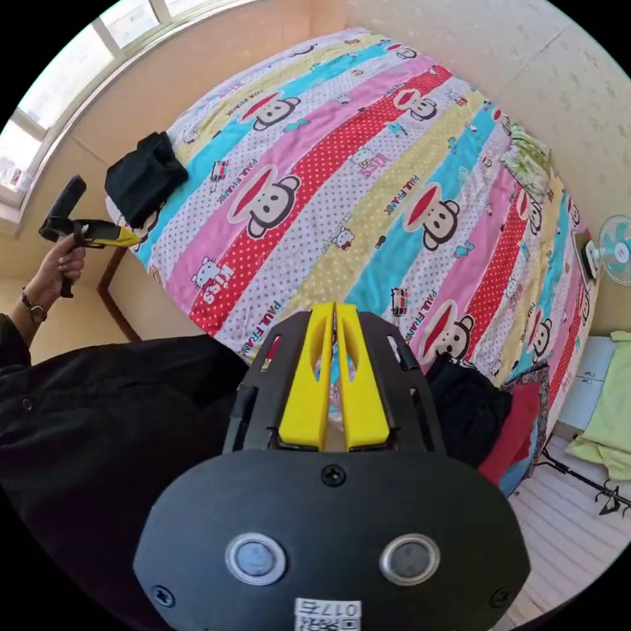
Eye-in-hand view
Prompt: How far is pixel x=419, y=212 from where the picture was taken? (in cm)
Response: roughly 51.6 cm

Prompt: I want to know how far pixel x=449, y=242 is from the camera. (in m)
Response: roughly 0.525 m

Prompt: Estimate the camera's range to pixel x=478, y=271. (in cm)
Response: roughly 53.1 cm

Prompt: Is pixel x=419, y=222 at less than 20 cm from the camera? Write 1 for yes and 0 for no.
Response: 0

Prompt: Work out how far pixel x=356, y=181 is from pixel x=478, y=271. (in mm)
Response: roughly 463 mm

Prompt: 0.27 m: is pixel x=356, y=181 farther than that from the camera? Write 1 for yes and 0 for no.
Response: 1

